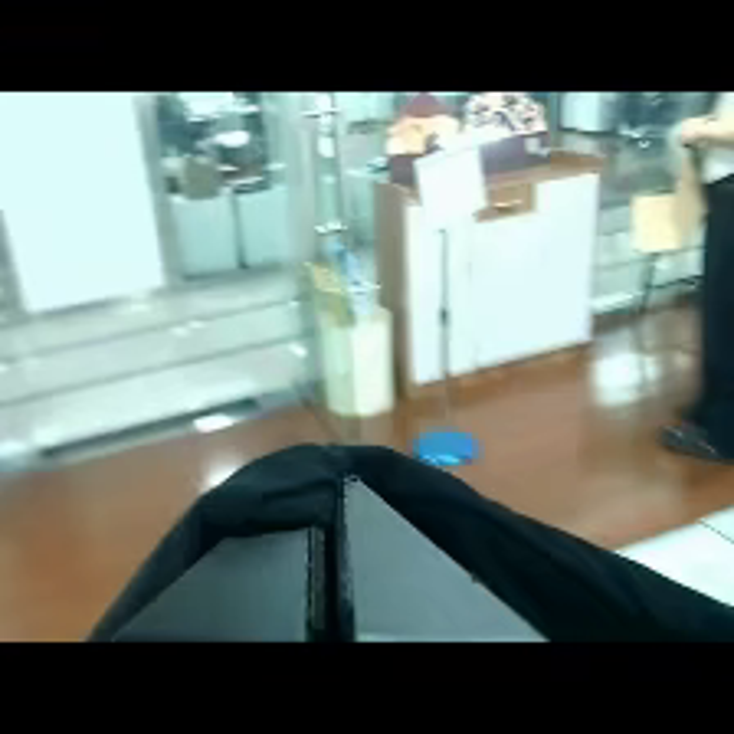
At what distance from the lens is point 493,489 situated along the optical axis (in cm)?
213.4

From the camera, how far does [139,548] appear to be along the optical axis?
1.944 meters
